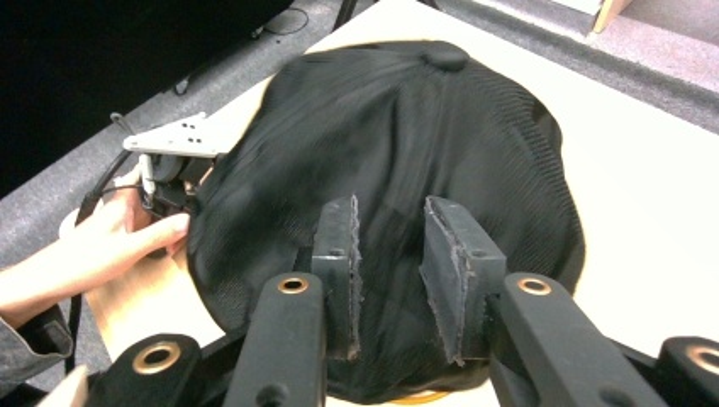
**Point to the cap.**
(407, 134)

